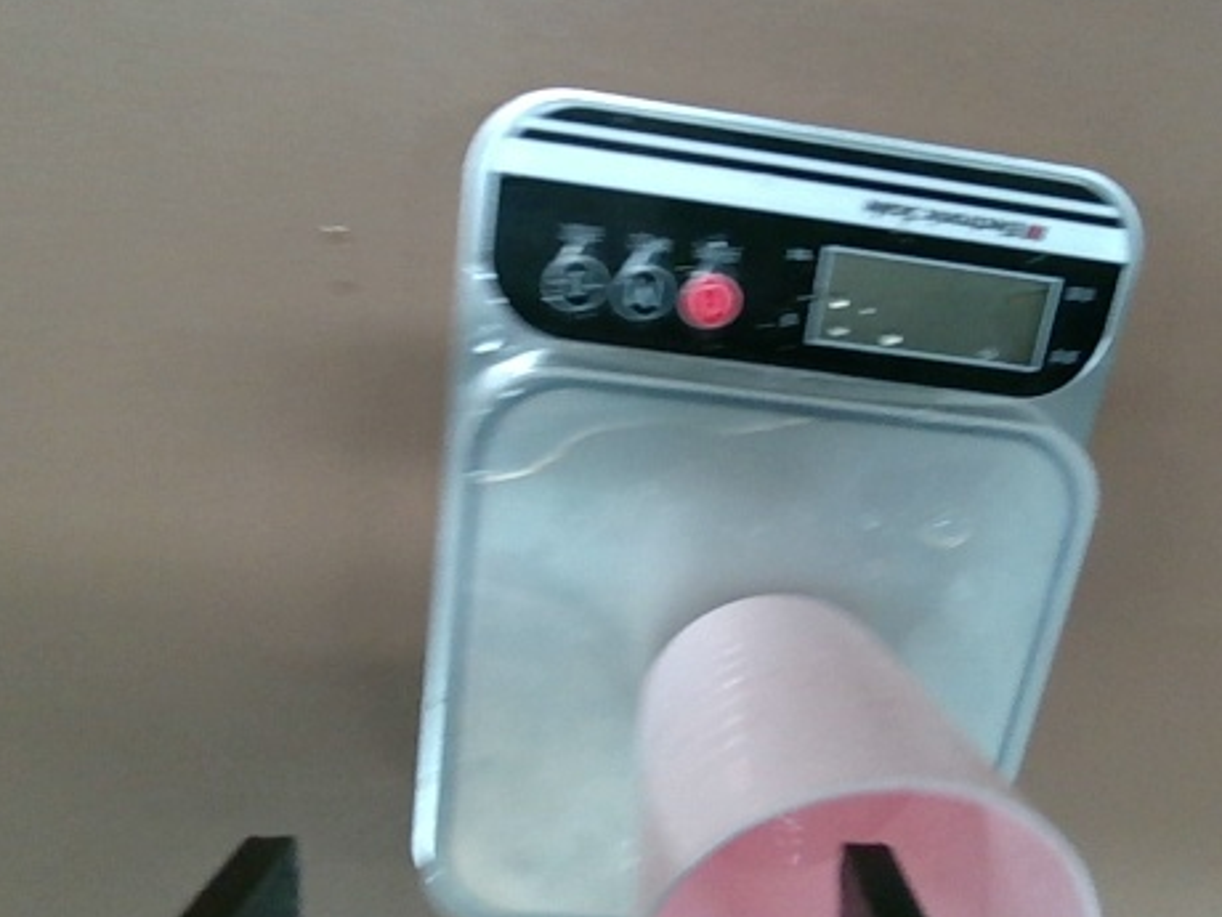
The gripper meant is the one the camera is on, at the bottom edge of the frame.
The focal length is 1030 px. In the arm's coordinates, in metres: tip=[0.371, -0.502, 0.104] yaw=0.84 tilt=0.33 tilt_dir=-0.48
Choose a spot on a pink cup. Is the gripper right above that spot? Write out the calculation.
Pink cup: pixel (790, 740)
Going straight down, the gripper lands at: (560, 618)
Gap right in the image ≈ 0.039 m
Gap up in the image ≈ 0.010 m (measured in the arm's xy plane; from this camera angle, the point appears below the landing spot)
Image right, in the arm's axes = (cos(yaw), sin(yaw)) = (cos(0.84), sin(0.84)) = (0.667, 0.745)
Image up, in the arm's axes = (-sin(yaw), cos(yaw)) = (-0.745, 0.667)
Move = gap right * image right + gap up * image up = 0.039 * (0.667, 0.745) + 0.010 * (-0.745, 0.667) = (0.019, 0.036) m
Target = tip + move = (0.371, -0.502) + (0.019, 0.036) = (0.390, -0.466) m
Distance to move = sqrt(0.019^2 + 0.036^2) = 0.041 m
Lined up (within 0.02 m)? 0.041 >= 0.02, so no
